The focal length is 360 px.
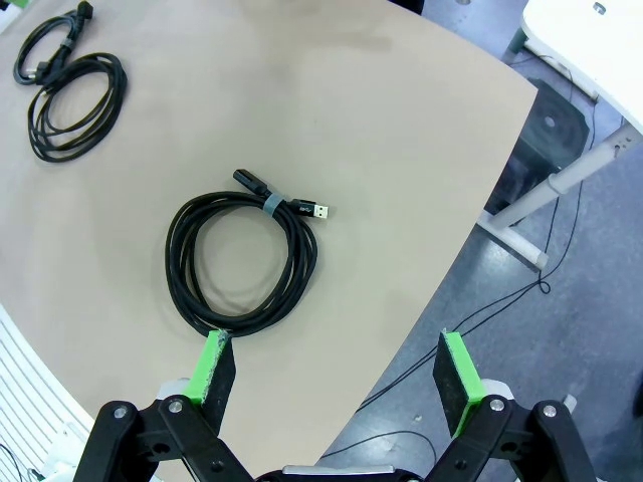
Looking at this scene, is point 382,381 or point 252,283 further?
point 382,381

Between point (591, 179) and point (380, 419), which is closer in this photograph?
point (380, 419)

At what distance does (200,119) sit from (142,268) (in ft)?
0.546

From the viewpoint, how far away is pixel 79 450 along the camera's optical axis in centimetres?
41.0

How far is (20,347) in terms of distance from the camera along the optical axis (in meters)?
0.456

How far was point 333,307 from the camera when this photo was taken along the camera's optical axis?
0.316 m

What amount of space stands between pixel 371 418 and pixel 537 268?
2.674 ft

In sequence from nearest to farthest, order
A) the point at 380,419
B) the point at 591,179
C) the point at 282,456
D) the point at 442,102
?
the point at 282,456 → the point at 442,102 → the point at 380,419 → the point at 591,179

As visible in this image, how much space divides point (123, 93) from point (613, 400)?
182.4 cm

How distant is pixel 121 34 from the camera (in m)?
0.389

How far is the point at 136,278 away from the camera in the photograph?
0.325 meters

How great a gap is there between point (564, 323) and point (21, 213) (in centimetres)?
156.6

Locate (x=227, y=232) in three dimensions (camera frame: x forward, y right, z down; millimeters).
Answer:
(331, -89, -15)

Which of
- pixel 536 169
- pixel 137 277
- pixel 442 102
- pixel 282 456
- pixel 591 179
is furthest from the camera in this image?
pixel 591 179

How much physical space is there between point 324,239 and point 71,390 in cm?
31.9

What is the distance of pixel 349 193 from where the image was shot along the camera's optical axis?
33.5 cm

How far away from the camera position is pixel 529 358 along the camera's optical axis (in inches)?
44.68

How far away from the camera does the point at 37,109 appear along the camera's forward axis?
373mm

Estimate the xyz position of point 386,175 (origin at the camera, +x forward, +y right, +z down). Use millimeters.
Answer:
(338, 60, -70)

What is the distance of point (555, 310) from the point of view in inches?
45.67

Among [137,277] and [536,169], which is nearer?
[137,277]

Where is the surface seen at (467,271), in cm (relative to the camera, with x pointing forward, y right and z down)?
(120.7, 51.0, 8.0)

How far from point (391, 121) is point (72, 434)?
2.056 feet
